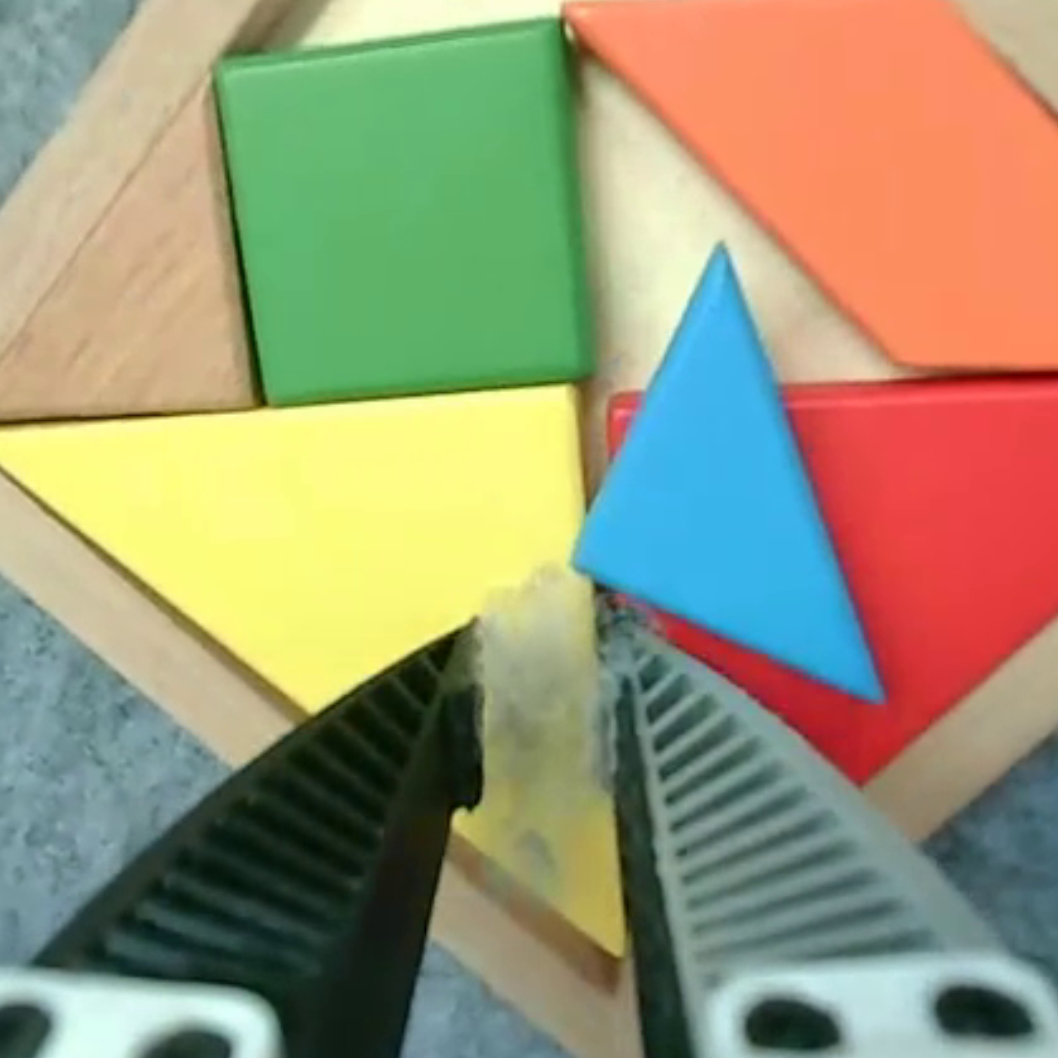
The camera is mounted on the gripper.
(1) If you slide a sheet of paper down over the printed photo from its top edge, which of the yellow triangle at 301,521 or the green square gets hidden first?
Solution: the green square
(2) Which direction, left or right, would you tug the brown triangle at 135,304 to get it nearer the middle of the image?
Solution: right
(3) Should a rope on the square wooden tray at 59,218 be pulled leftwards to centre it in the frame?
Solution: no
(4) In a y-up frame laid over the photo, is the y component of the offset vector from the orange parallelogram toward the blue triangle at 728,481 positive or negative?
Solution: negative
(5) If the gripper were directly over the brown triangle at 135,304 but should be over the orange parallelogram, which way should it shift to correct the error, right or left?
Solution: right
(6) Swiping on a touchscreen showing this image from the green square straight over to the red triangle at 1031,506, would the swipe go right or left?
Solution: right
